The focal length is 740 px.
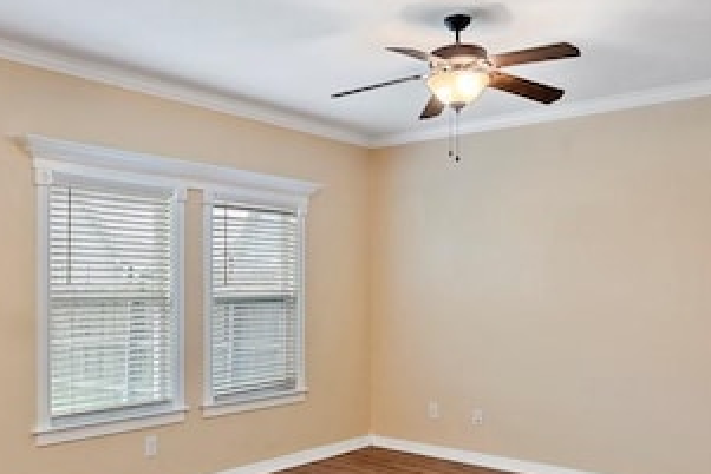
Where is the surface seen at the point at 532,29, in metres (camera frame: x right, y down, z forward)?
(0.88, -1.03, 3.89)

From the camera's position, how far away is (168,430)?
4727mm

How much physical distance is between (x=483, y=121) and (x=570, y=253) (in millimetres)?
1218

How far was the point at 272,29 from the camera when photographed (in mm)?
3849

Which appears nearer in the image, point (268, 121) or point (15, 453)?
point (15, 453)

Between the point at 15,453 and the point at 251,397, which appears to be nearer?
the point at 15,453

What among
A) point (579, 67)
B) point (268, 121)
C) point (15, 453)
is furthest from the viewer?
point (268, 121)

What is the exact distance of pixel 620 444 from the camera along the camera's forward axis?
5.11m

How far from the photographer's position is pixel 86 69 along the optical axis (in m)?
4.35

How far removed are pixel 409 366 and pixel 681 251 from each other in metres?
2.30

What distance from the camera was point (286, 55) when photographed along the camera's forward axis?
4253mm

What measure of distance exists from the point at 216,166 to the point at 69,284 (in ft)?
4.41

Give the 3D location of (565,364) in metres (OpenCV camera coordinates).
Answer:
(1.51, 0.94, 5.39)

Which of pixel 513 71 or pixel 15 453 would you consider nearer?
pixel 15 453

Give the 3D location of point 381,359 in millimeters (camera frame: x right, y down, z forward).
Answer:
(214, 1082, 6395)

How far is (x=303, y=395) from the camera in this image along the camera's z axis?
5.77 metres

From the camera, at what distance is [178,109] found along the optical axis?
4908mm

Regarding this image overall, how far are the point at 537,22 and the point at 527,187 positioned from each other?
2.02 m

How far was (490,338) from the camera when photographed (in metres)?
5.77

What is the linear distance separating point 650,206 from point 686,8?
174cm

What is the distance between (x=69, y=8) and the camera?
3.53 metres

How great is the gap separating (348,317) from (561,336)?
1.76m

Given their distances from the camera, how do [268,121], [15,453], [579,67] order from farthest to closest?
[268,121] → [579,67] → [15,453]
